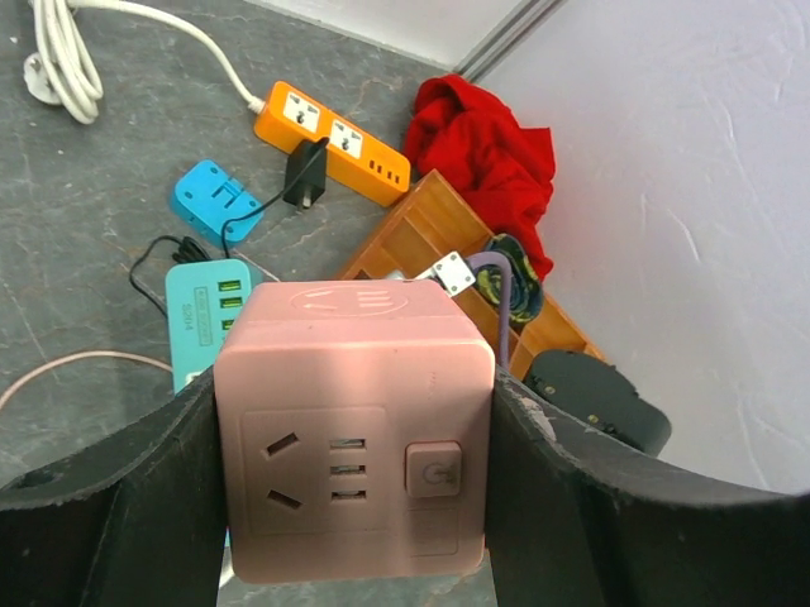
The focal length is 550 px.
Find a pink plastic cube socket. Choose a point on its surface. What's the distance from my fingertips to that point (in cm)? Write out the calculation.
Where the fingertips would meet: at (358, 373), depth ≈ 14.9 cm
Pink plastic cube socket: at (355, 366), depth ≈ 11.2 cm
Forward = object depth − fingertip depth = 11.2 − 14.9 = -3.7 cm
Right of the fingertips ≈ 0.0 cm
Down from the fingertips ≈ -0.6 cm
Total distance = √(forward² + right² + down²) = √((-3.7)² + 0.0² + (-0.6)²) = 3.7 cm
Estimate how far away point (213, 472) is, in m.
0.115
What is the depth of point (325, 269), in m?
0.487
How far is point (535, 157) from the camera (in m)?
0.606
